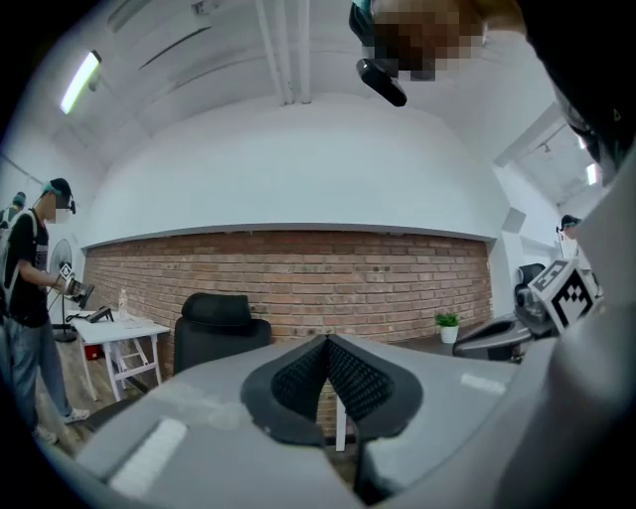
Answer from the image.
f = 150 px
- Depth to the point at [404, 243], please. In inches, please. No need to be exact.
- About 35 in
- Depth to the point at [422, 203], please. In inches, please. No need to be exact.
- About 31 in
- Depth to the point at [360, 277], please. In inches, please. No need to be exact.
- About 33 in
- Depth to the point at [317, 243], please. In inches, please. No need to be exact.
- About 34 in
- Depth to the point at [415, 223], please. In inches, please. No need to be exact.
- About 30 in
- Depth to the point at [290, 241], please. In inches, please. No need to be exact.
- About 34 in
